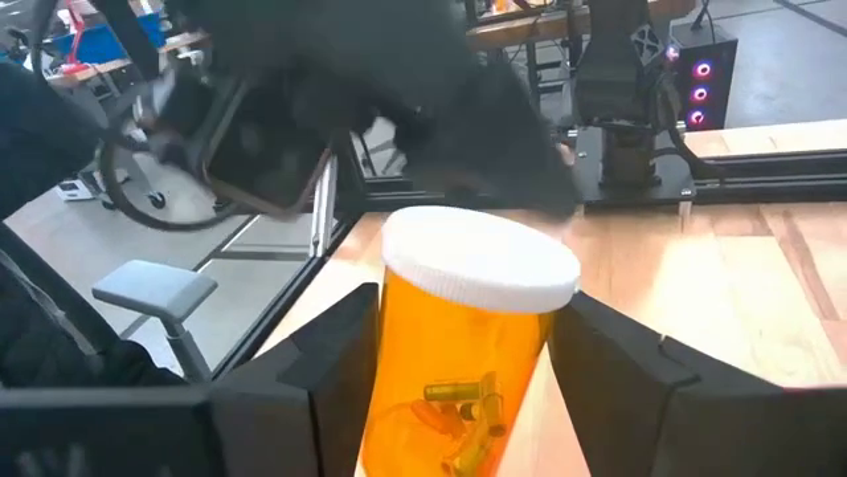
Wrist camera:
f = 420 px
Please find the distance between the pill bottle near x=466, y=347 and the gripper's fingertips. 2.3 centimetres.
